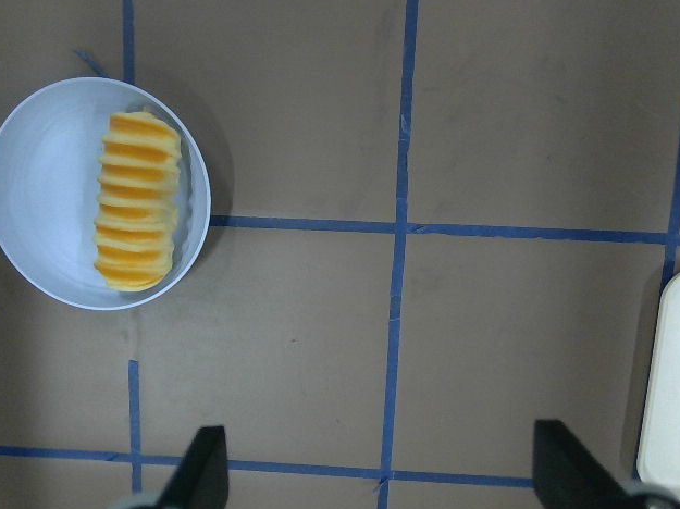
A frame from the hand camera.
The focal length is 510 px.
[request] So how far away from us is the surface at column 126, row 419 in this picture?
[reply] 498 mm.
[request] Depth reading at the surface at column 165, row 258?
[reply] 440 mm.
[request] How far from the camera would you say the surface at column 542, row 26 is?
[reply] 421 mm.
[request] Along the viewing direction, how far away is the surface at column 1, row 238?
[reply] 446 mm.
